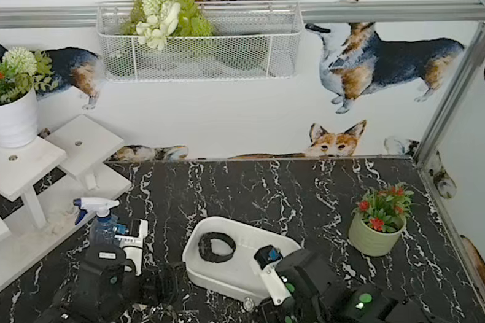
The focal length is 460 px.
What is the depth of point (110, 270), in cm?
63.6
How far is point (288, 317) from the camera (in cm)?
70.6
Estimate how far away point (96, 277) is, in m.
0.620
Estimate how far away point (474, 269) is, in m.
1.081
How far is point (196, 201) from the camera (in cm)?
116.0
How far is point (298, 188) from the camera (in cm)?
118.8
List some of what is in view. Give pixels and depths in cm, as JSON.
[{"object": "small green pot red flowers", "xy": [377, 221], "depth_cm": 98.0}, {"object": "large white pot red flowers", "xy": [0, 91], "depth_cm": 85.3}, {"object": "white tiered plant stand", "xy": [38, 182], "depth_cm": 91.3}]
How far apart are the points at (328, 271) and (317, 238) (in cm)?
46.0
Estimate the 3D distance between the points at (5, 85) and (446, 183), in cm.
108.7
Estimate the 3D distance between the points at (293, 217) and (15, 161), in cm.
64.9
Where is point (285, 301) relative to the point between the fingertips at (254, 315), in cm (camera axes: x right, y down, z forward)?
3.5, -4.8, -9.9
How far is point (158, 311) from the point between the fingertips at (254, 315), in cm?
22.7
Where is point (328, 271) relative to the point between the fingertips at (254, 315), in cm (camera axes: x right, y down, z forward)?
7.5, -10.9, -19.0
